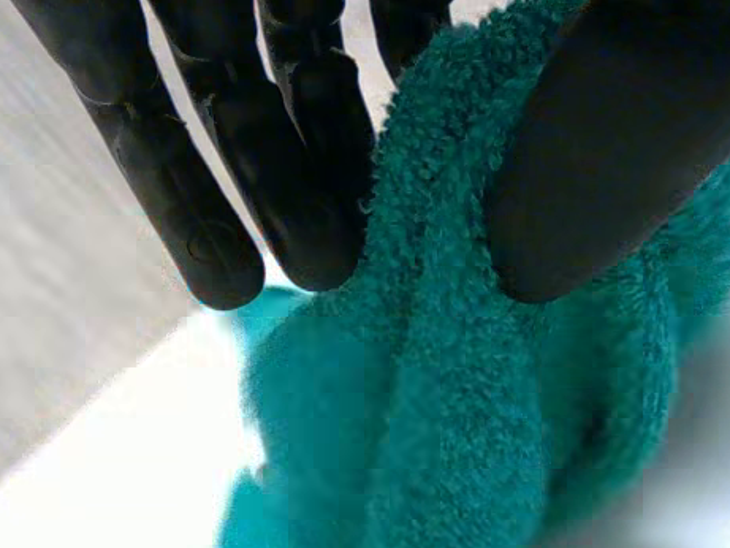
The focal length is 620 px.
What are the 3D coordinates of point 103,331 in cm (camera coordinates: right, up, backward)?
(-27.2, -6.1, -65.7)

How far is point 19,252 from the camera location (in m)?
0.621

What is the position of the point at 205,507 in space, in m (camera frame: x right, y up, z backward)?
(-0.093, -0.137, -0.362)

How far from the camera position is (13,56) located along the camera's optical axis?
62.1cm

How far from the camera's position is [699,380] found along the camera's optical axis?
0.217 meters

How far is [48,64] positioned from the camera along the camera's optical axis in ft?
2.086

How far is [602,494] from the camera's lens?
0.622 ft

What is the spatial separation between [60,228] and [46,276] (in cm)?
5.0

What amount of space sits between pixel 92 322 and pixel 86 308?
0.016 m

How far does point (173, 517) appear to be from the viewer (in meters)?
0.369

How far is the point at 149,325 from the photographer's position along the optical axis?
0.678 meters

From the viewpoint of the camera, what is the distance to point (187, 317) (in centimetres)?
69.8

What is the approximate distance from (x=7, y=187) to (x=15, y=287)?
97 mm

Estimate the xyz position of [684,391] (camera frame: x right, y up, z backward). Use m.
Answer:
(0.114, -0.042, -0.215)

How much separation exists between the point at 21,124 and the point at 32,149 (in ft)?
0.084

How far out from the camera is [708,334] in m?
0.231
